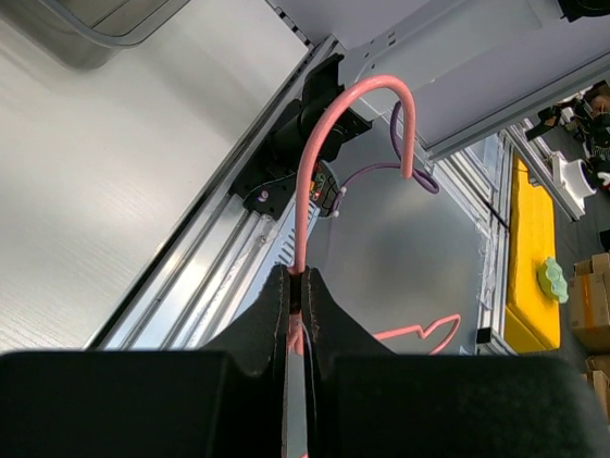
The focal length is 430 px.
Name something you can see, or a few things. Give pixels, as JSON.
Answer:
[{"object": "bare pink hanger", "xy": [314, 145]}]

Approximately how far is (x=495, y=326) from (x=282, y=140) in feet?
1.78

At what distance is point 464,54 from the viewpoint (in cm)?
36.8

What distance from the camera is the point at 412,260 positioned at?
682 millimetres

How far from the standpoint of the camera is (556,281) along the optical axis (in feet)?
6.63

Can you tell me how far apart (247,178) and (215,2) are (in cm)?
27.3

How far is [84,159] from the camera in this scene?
392mm

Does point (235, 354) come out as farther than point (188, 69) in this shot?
No

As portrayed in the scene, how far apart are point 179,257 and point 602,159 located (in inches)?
49.09

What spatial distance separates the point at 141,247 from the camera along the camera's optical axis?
15.83 inches

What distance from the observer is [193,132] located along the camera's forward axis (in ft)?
1.59

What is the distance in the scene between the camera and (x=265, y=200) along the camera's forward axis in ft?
1.67

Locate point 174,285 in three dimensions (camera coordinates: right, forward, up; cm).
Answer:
(-12.6, 41.0, -5.5)

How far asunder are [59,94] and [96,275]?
0.18 meters

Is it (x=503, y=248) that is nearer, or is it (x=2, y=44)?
(x=2, y=44)

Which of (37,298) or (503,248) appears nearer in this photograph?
(37,298)

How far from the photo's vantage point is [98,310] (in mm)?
359

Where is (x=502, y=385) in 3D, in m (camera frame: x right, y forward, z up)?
(0.015, 0.032, -0.012)
